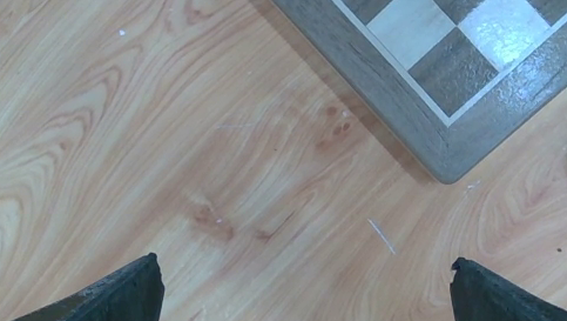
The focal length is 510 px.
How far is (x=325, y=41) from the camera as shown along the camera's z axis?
0.252 m

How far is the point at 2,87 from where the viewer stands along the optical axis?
0.314 m

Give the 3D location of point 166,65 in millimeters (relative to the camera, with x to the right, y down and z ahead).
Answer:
(-65, -53, 295)

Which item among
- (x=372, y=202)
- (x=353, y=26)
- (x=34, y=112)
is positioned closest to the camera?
(x=353, y=26)

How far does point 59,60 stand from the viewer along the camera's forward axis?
0.307 m

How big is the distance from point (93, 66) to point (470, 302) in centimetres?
25.3

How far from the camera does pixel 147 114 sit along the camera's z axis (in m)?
0.297

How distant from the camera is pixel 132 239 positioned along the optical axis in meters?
0.299

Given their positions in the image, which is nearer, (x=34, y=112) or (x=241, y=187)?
(x=241, y=187)

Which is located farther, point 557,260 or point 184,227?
point 184,227

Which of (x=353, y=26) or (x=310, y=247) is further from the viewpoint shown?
(x=310, y=247)

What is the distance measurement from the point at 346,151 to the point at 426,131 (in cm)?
4.8

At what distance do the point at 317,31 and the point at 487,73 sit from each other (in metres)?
0.084

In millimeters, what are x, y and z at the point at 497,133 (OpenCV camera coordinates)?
(102, -13, 238)

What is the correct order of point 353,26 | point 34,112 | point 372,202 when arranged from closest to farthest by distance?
point 353,26, point 372,202, point 34,112

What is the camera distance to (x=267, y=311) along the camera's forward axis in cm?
28.4

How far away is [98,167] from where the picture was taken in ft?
0.994

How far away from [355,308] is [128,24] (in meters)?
0.204

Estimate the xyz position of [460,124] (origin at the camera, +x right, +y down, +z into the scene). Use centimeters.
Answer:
(8.5, -1.7, 24.1)

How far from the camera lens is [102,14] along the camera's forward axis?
0.990 feet

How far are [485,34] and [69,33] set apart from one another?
227mm

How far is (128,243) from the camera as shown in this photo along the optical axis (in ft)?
0.983

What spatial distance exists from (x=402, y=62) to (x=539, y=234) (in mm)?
116
